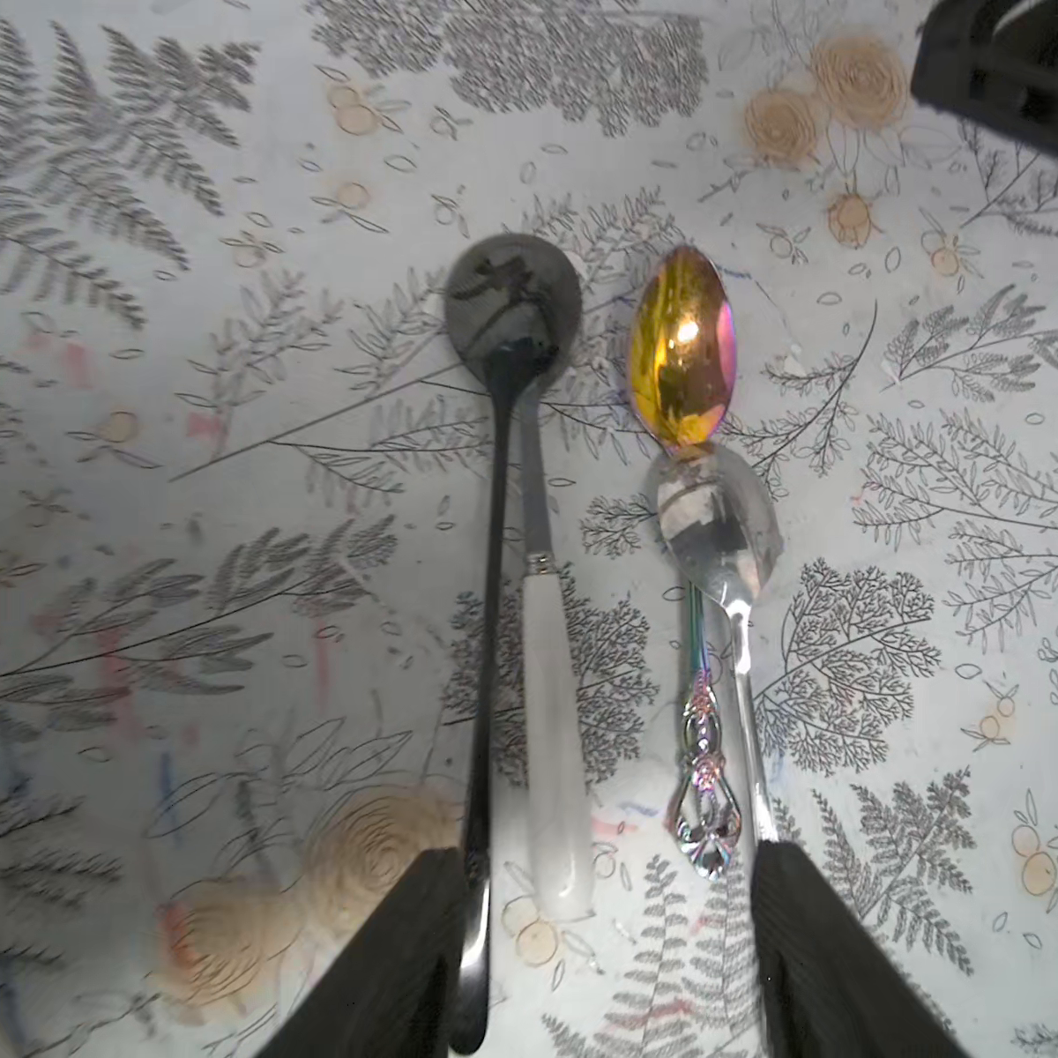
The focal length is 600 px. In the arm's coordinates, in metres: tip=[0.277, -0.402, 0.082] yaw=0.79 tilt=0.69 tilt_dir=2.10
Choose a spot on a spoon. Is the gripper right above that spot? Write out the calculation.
Spoon: pixel (510, 295)
Where the gripper would land: (552, 787)
Gap right in the picture ≈ -0.014 m
Gap up in the picture ≈ 0.125 m
Picture right, in the arm's axes = (cos(yaw), sin(yaw)) = (cos(0.79), sin(0.79)) = (0.704, 0.710)
Picture up, in the arm's axes = (-sin(yaw), cos(yaw)) = (-0.710, 0.704)
Move = gap right · picture right + gap up · picture up = -0.014 · (0.704, 0.710) + 0.125 · (-0.710, 0.704) = (-0.099, 0.078) m
New position = tip + move = (0.277, -0.402) + (-0.099, 0.078) = (0.178, -0.324) m
Distance to move = √((-0.099)² + 0.078²) = 0.126 m
Lined up (within 0.02 m)? 0.126 ≥ 0.02, so no
